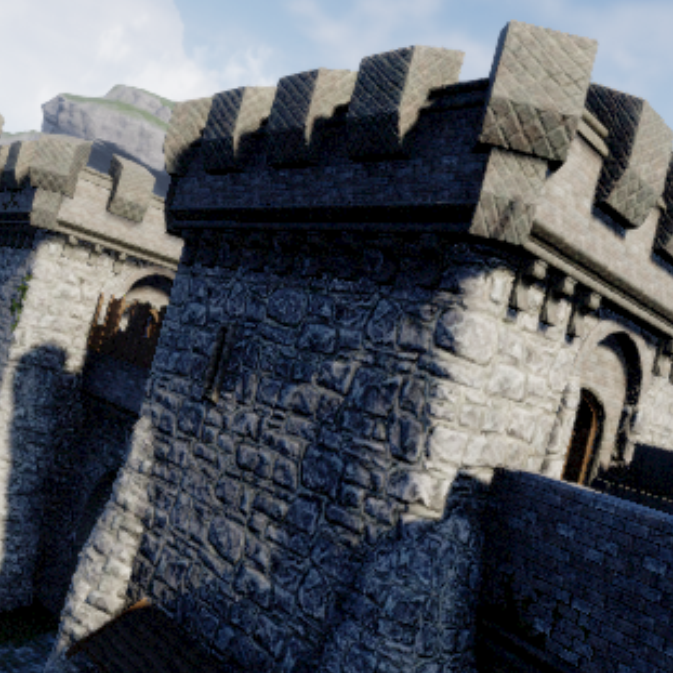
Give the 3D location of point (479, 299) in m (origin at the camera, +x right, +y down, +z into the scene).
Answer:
(2.32, -0.59, 11.12)

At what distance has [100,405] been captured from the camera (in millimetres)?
25891

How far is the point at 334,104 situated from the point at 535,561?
30.8ft

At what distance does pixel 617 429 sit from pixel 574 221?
594 centimetres

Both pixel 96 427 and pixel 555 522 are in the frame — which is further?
pixel 96 427

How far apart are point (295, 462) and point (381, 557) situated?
9.43 feet

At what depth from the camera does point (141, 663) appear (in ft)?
46.7

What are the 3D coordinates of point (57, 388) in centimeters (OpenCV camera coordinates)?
(-1064, 200, 2673)

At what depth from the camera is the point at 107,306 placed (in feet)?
90.7

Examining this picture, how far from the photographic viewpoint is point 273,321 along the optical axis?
577 inches

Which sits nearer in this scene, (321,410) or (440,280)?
(440,280)

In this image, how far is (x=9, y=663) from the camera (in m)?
21.7

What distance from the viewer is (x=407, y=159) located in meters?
12.1

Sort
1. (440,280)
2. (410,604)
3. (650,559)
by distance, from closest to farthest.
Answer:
(650,559), (410,604), (440,280)

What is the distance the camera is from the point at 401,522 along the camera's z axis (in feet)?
36.2

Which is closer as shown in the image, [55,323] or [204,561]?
[204,561]

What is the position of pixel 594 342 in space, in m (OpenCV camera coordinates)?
(5.04, 0.13, 13.38)

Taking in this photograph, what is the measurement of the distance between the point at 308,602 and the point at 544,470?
16.3 ft

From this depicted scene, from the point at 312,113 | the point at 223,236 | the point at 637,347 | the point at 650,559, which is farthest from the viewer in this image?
the point at 223,236

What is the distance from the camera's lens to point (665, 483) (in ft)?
44.7

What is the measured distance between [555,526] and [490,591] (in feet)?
5.55

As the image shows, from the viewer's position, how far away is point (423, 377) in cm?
1140

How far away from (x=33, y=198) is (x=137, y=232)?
383 centimetres
